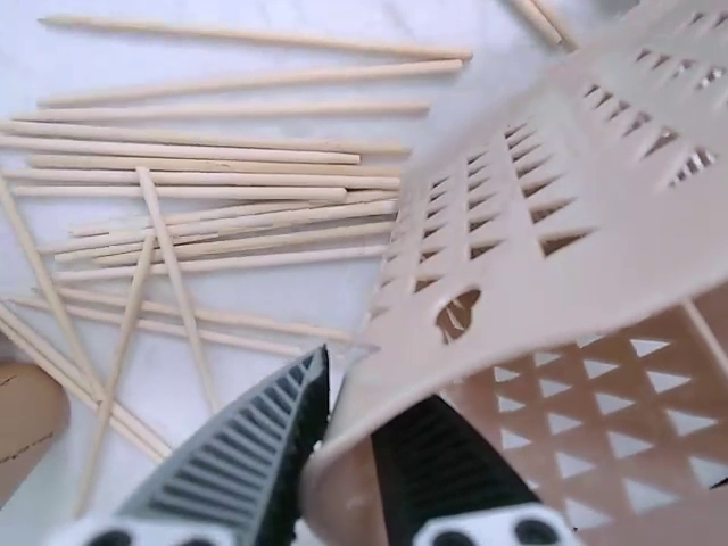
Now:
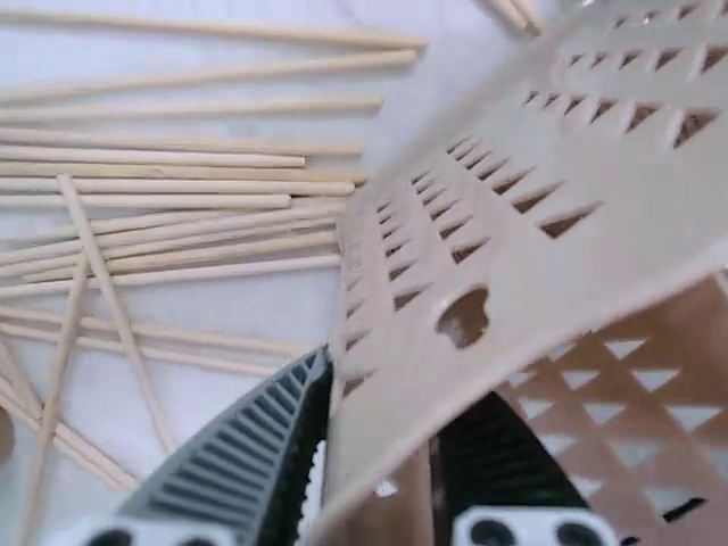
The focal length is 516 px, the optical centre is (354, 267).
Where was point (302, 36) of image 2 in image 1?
[363, 48]
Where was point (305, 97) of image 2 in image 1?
[363, 101]
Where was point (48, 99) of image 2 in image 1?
[133, 100]
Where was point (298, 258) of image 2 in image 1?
[350, 247]
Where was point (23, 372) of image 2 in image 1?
[87, 353]
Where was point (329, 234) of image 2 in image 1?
[379, 225]
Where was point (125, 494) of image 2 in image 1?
hidden
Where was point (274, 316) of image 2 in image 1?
[325, 302]
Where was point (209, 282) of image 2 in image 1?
[267, 269]
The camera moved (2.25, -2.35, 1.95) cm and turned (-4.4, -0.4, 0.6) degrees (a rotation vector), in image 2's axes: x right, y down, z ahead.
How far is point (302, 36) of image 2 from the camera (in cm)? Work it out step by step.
In image 1: (363, 48)
Lens distortion: small
With the camera's turn undone = (363, 48) rotated by (4.4, 0.4, -0.6) degrees = (364, -1)
Parallax in x = 364 - 302 = 62 px
Pixels from centre = 364 - 354 = 10 px
Depth = (focal length × move right - pixels from centre × move ahead) / parallax = (516 × 2.25 - 10 × 1.95) / 62 = (1161 - 19.5) / 62 = 1141.5 / 62 = 18.4 cm
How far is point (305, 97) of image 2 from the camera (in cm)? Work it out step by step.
In image 1: (363, 101)
Lens distortion: small
With the camera's turn undone = (363, 101) rotated by (4.4, 0.4, -0.6) degrees = (365, 56)
Parallax in x = 365 - 305 = 60 px
Pixels from centre = 365 - 354 = 11 px
Depth = (focal length × move right - pixels from centre × move ahead) / parallax = (516 × 2.25 - 11 × 1.95) / 60 = (1161 - 21.45) / 60 = 1139.55 / 60 = 19.0 cm
